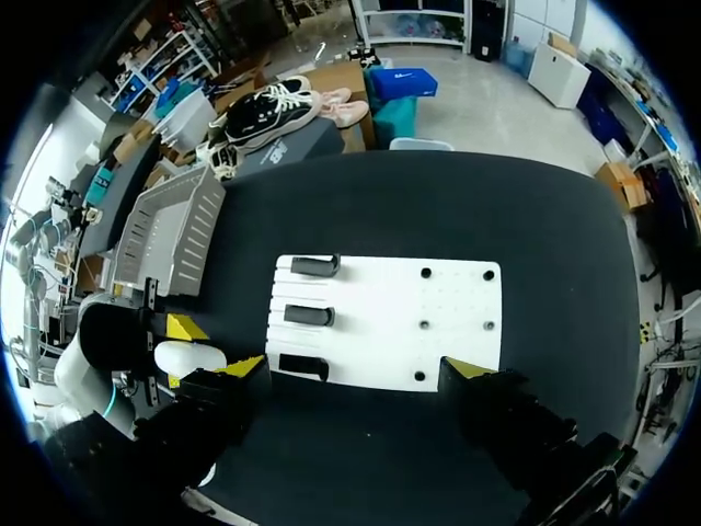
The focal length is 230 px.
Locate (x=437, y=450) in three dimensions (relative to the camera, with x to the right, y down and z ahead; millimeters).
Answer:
(104, 223, 216)

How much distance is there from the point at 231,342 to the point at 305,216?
224 mm

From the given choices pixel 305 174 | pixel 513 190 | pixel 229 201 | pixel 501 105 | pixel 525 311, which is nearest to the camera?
pixel 525 311

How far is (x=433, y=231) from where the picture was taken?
288 millimetres

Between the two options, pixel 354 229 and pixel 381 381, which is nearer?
pixel 381 381

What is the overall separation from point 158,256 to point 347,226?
473mm

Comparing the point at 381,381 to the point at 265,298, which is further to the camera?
the point at 265,298

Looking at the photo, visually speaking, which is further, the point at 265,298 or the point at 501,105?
the point at 501,105

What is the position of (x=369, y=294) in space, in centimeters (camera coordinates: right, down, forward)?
(1.7, 2.3, 27.7)

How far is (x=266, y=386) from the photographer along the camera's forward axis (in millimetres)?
95

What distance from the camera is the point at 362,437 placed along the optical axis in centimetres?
24.0

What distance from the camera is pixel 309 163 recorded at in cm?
36.3

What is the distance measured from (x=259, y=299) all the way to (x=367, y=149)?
1037 mm

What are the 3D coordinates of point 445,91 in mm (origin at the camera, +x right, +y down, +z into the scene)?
(729, -1493, 1329)

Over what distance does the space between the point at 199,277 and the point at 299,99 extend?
21.27 inches

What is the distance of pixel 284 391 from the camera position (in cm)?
27.4

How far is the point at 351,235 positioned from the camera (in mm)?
310

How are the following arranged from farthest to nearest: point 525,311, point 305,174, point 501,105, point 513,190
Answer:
point 501,105 > point 305,174 > point 513,190 > point 525,311

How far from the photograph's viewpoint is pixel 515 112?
3.836ft

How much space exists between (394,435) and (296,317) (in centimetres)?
19.3

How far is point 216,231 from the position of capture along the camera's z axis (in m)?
0.372

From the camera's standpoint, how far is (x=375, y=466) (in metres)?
0.227

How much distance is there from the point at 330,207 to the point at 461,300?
0.728 ft
